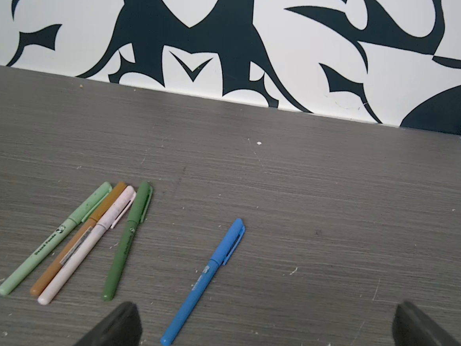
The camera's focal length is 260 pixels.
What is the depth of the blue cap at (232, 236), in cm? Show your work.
Real span ≈ 5.2 cm
Edge pixels: (216, 262), (242, 222)
Span in pixels = sqrt((242 - 216)^2 + (262 - 222)^2) = 48 px
Distance from the camera = focal length * real span / span in pixels = 260 * 5.2 / 48 = 28.2 cm
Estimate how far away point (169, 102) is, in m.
0.505
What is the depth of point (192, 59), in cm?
52.7
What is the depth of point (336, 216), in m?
0.363
